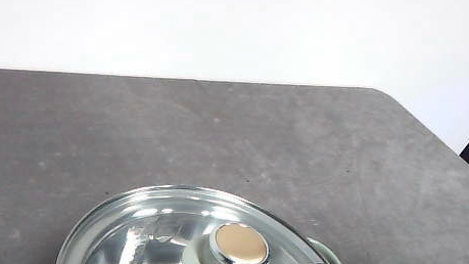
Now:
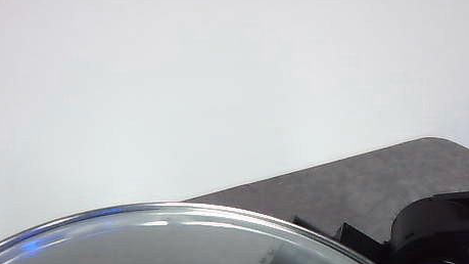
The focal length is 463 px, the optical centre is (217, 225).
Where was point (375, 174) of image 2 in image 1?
[323, 109]
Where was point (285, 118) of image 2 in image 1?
[256, 17]
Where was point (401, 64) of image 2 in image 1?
[380, 1]
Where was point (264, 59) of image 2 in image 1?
out of view
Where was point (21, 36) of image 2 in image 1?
out of view
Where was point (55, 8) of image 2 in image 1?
out of view
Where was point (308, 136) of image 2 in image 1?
[271, 47]
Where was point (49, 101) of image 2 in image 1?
out of view
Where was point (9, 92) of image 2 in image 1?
out of view
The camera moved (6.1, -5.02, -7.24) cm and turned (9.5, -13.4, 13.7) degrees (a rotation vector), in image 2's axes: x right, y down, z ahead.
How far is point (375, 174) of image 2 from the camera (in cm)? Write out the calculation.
Same point in image 1: (323, 109)
Lens distortion: small
Without the rotation = (323, 109) rotated by (-9.5, 13.4, -13.7) degrees = (415, 146)
Parallax in x = 415 − 375 = 40 px
Pixels from centre = 415 − 217 = 198 px
Depth = (focal length × move right − pixels from centre × move ahead) / parallax = (463 × 6.1 − 198 × (-7.24)) / 40 = (2824.3 − (-1433.52)) / 40 = 4257.82 / 40 = 106.4 cm
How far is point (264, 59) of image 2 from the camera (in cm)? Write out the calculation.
Same point in image 1: out of view, so can't triangulate
Depth ≈ 86.9 cm
